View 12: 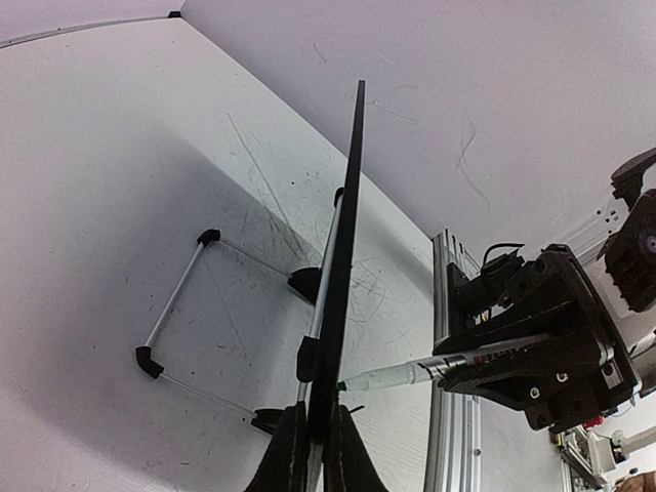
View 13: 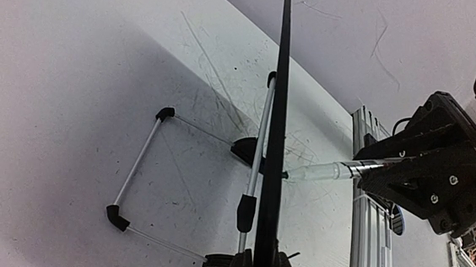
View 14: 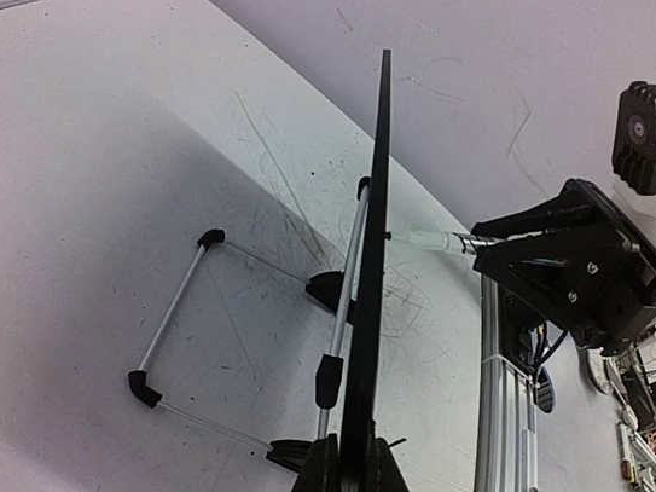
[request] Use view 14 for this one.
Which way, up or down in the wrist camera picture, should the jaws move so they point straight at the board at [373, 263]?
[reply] up
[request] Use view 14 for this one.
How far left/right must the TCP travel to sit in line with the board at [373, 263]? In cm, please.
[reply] right: 0.5
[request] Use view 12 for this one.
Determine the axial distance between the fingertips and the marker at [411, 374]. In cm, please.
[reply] 3.2
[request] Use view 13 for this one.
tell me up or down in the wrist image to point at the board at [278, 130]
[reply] up
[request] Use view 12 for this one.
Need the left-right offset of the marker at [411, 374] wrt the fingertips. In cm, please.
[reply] right: 3.7
